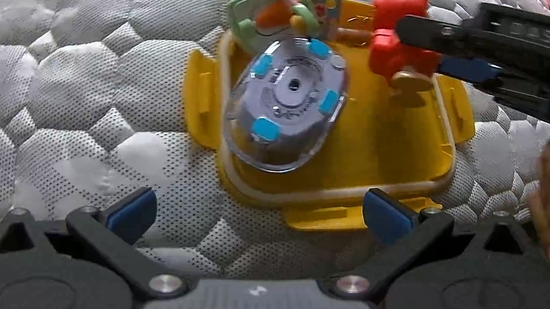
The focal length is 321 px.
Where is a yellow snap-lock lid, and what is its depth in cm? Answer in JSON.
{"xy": [387, 144], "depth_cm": 21.4}
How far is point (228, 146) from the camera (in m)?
0.171
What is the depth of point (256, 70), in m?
0.178
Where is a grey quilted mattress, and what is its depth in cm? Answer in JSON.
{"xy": [65, 20], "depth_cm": 20.8}
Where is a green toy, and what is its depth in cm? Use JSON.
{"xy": [271, 11], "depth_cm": 19.5}
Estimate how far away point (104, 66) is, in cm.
19.8
